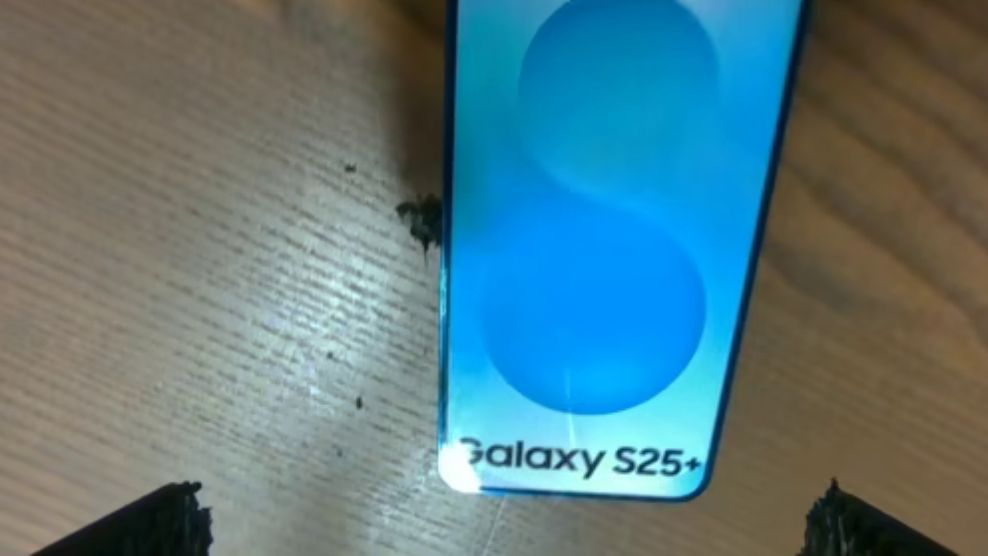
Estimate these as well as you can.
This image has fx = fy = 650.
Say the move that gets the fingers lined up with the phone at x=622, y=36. Right by 0.024m / up by 0.062m
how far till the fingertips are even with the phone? Approximately 0.075m
